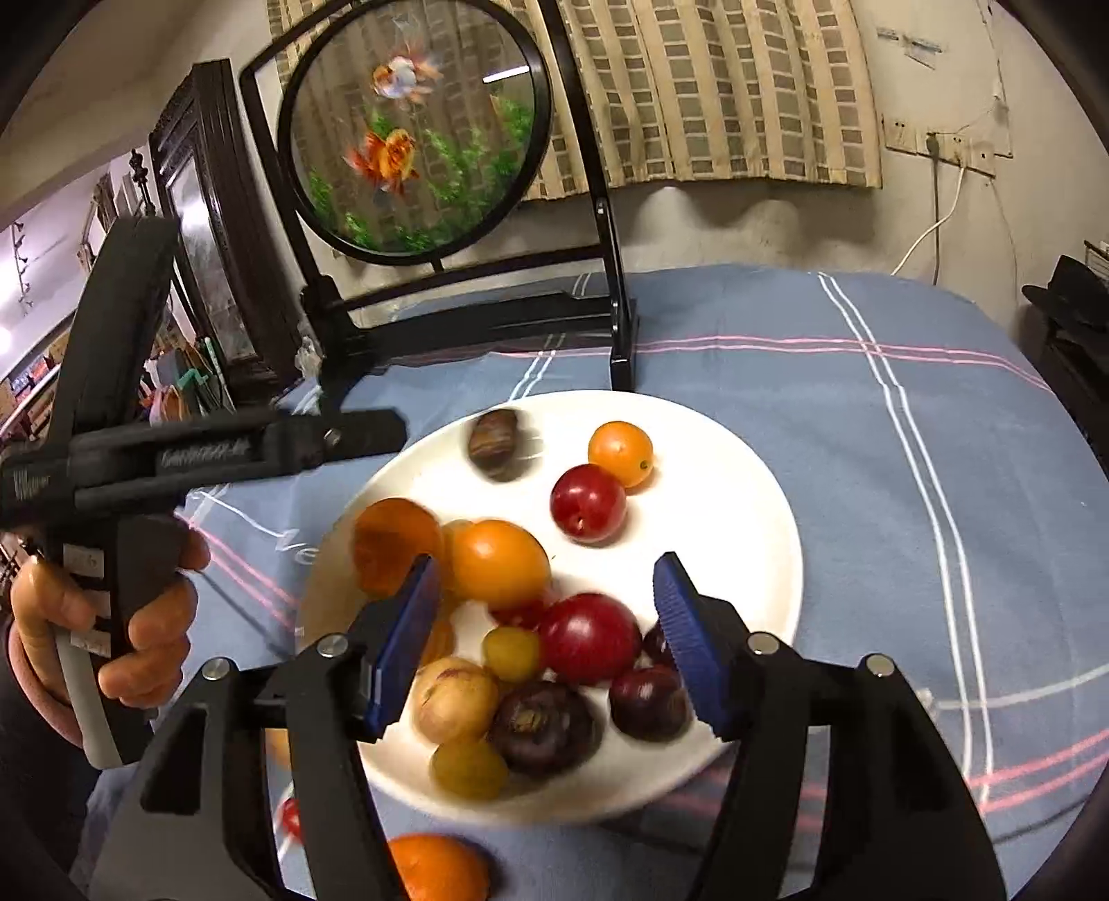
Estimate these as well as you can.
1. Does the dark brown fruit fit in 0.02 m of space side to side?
No
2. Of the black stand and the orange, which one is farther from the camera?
The black stand
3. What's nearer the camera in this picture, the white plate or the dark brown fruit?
The white plate
